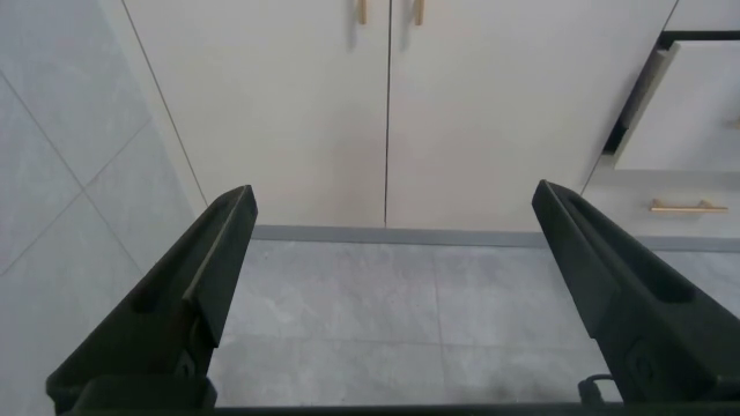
<question>Range to pixel (228, 346)?</question>
<answer>32.6 in</answer>
<question>Please tell me whether pixel (604, 38) or the grey floor seen at (382, 312) is farther from the camera.</question>
<answer>the grey floor seen at (382, 312)</answer>
<question>Pixel (498, 231): less than 86 in from camera? Yes or no?</question>
<answer>yes</answer>
<question>I'd like the distance from the camera to pixel (392, 318).</question>
<answer>34.5 in</answer>
<question>What is the distance between the camera and pixel (334, 43)?</question>
<answer>23.7 in</answer>
<question>How far is pixel (658, 170) from me, looking through this camera?</question>
<answer>30.3 in</answer>
